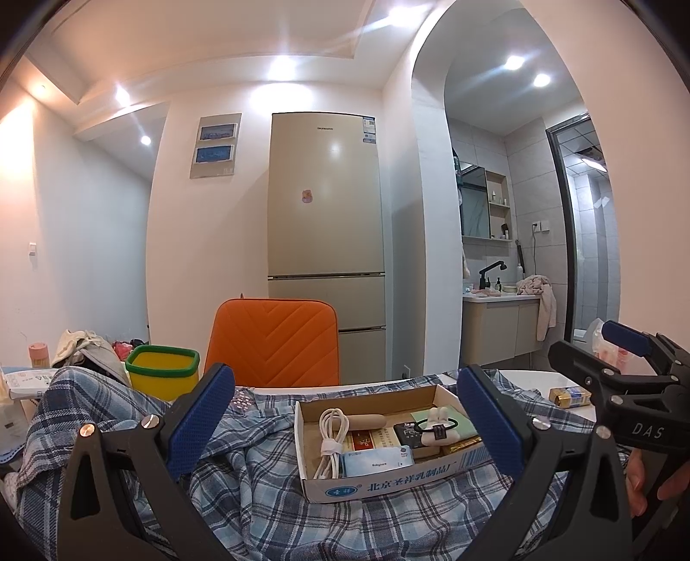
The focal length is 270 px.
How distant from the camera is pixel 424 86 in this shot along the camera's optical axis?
1263 millimetres

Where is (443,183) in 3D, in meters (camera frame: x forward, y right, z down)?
(1.340, 0.563, -0.592)

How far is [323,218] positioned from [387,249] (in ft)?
2.403

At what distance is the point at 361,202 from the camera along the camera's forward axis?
118.1 centimetres

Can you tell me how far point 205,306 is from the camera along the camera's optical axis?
1536 mm

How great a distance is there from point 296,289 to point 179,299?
95.0 centimetres

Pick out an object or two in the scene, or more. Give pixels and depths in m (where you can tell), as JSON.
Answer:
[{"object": "blue plaid shirt", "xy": [242, 488], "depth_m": 0.198}, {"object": "coiled white cable", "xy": [330, 440]}, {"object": "shallow cardboard box", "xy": [375, 483], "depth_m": 0.213}]

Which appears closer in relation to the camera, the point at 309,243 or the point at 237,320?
the point at 237,320

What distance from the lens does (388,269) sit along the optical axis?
1782mm

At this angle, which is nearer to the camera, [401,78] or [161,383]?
[161,383]

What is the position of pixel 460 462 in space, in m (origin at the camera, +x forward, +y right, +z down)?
(0.232, 0.133, 0.198)

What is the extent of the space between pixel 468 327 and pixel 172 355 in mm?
1531

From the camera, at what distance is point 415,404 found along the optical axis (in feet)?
1.357

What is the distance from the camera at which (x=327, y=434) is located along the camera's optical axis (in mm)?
281

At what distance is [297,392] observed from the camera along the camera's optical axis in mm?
511

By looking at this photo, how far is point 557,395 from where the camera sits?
1.081 ft

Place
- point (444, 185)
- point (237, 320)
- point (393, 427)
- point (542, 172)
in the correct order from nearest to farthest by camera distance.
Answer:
point (393, 427) → point (237, 320) → point (444, 185) → point (542, 172)

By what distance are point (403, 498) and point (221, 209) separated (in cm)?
173.6
